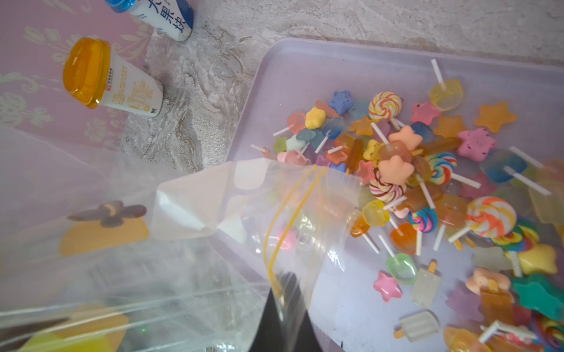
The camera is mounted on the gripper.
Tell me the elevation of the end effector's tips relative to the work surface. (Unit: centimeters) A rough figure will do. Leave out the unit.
12
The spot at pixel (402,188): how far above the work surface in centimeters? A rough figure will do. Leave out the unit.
2
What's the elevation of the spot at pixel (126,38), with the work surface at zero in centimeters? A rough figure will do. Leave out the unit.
2
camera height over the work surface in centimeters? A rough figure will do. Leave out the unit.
21
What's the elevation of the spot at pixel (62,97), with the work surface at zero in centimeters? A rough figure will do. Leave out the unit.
9
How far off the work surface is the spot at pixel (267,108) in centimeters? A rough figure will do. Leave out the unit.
0
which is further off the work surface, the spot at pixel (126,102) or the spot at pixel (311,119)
spot at pixel (126,102)
